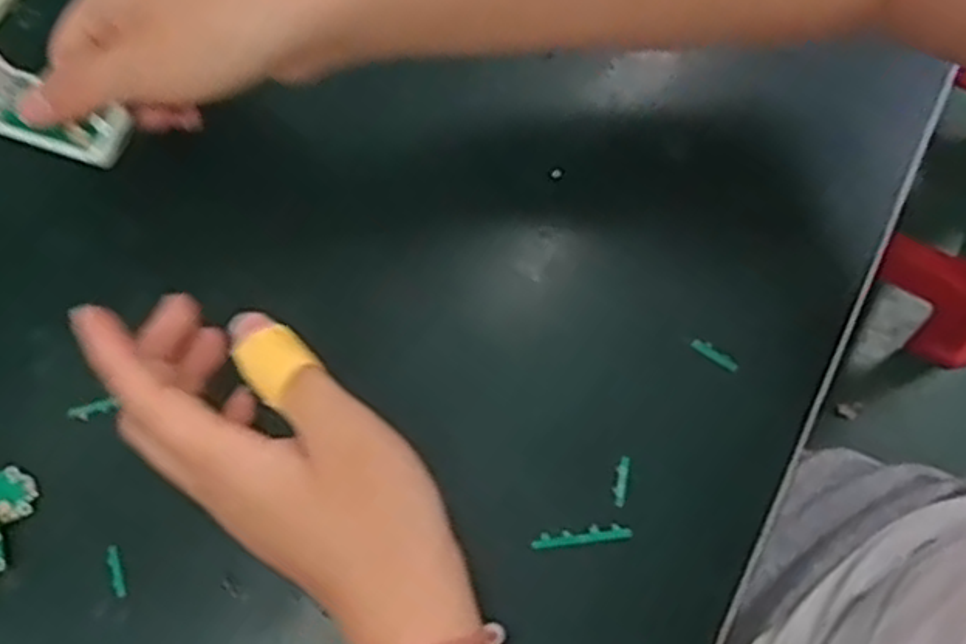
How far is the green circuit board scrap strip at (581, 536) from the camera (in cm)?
35.7
